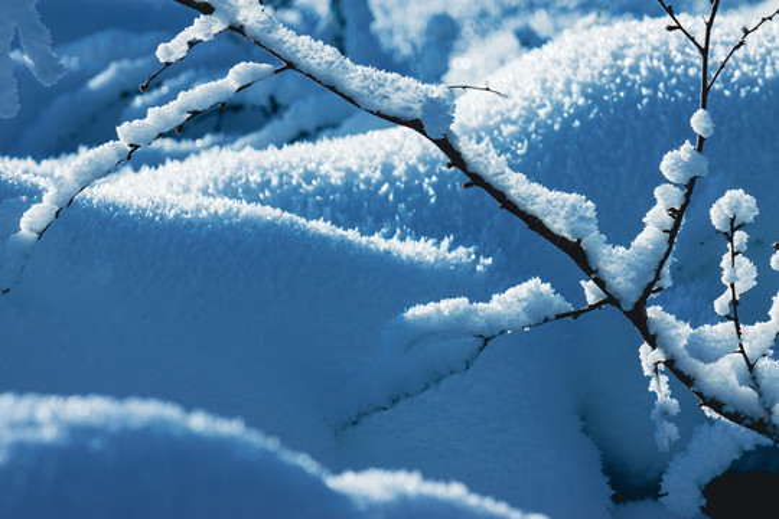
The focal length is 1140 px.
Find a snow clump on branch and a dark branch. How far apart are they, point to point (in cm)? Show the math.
Snow clump on branch: at (684, 165), depth ~ 62.2 cm
Dark branch: at (465, 366), depth ~ 67.9 cm
Gap in the image plane ~ 16.3 cm
Depth gap = 67.9 - 62.2 = 5.7 cm
Distance = sqrt(gap in the image plane**2 + depth gap**2) = sqrt(16.3**2 + 5.7**2) = 17.3 cm
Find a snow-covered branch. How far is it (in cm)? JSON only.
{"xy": [449, 345], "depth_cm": 68.5}
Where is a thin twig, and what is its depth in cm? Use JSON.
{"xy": [736, 294], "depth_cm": 65.3}
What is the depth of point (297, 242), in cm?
85.7
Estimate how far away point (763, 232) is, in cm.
90.9
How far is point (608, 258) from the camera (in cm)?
64.9
